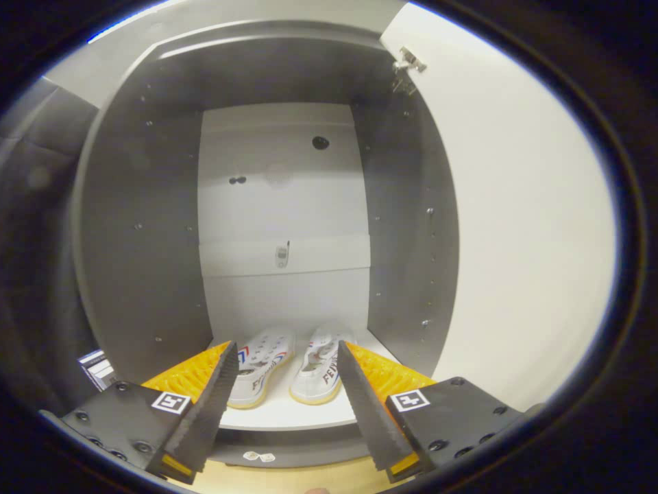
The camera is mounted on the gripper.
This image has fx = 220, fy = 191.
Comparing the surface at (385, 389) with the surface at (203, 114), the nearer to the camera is the surface at (385, 389).
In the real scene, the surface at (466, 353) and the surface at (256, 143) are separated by 52.3 cm, point to point.
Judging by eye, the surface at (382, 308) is 39.8 cm from the camera.
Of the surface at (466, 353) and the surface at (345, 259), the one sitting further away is the surface at (345, 259).
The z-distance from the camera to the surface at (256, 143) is 40.6 cm.
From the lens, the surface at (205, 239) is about 38.7 cm away.
